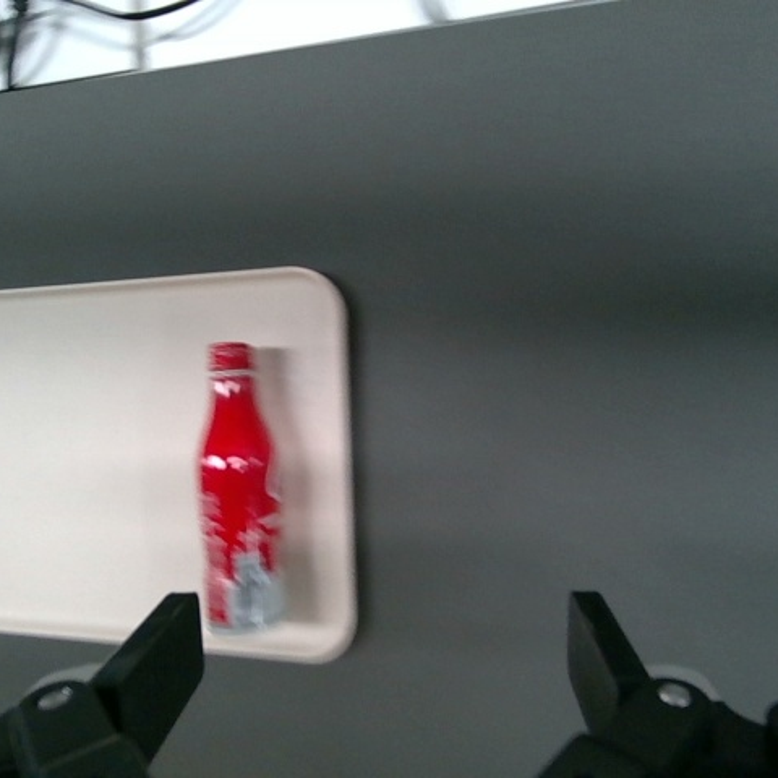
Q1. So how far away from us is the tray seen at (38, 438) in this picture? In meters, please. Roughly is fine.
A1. 0.49 meters.

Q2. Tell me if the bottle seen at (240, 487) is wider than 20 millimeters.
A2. Yes.

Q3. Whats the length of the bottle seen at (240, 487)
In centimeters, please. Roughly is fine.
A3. 19 centimeters.

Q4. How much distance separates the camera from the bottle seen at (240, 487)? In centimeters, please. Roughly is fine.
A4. 41 centimeters.

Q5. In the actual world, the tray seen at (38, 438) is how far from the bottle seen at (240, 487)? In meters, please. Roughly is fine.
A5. 0.20 meters.

